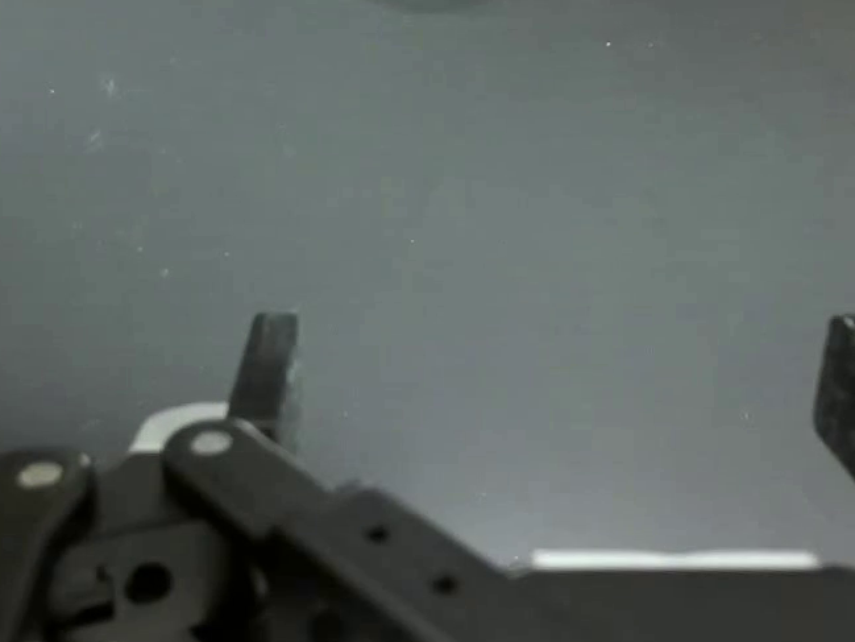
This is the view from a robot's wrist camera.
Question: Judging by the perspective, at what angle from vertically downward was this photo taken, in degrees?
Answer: 23

